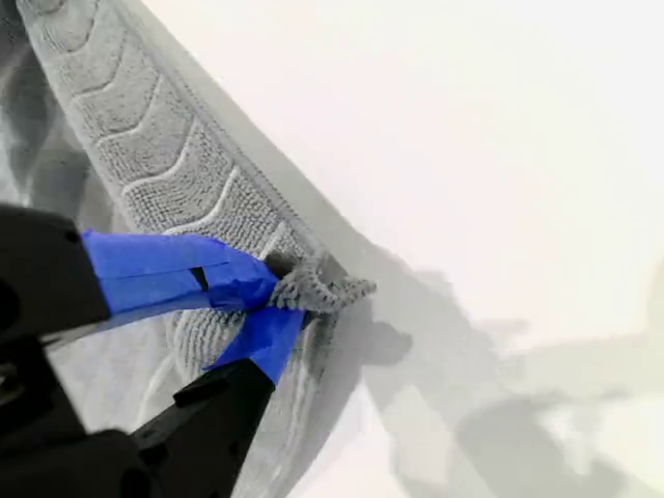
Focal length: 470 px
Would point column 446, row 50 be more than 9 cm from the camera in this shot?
yes

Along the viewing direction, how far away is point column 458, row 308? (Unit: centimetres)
16 cm

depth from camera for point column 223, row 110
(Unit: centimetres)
19 cm

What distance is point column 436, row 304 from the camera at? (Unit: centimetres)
16 cm

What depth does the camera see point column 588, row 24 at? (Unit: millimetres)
117 mm

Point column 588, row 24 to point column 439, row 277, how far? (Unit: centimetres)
8 cm

